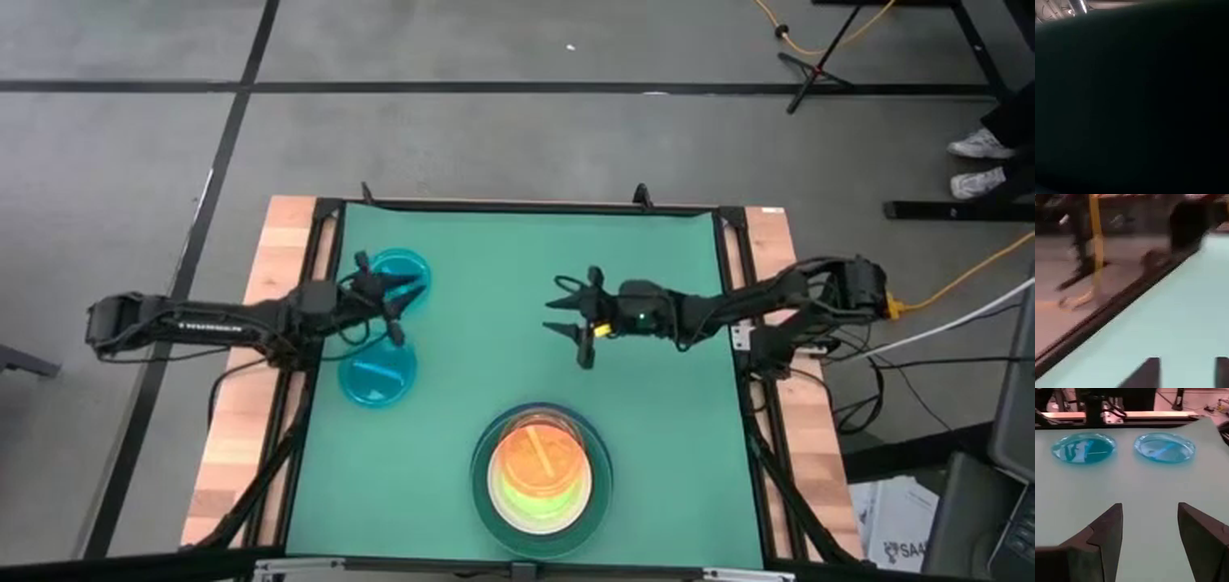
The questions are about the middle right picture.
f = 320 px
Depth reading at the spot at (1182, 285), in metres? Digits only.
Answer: 0.57
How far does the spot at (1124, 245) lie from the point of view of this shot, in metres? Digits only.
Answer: 3.77
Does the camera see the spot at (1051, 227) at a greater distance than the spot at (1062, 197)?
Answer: Yes
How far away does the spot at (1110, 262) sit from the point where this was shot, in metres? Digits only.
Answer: 3.31
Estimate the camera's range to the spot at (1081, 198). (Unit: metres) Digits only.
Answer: 2.38
